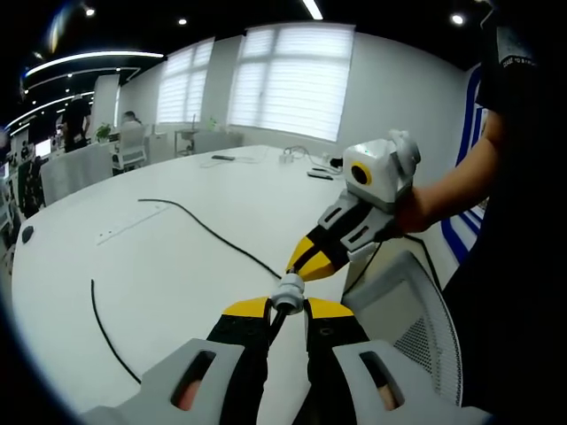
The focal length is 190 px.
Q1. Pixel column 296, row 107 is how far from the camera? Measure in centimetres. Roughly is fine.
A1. 236cm

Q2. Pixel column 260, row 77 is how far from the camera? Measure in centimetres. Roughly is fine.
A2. 235cm

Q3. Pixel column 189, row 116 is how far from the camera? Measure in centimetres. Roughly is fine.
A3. 310cm

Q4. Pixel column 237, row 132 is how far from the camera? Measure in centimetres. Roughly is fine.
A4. 281cm

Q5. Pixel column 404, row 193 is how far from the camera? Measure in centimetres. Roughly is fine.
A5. 18cm

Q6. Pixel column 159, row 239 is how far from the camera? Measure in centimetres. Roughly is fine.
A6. 41cm

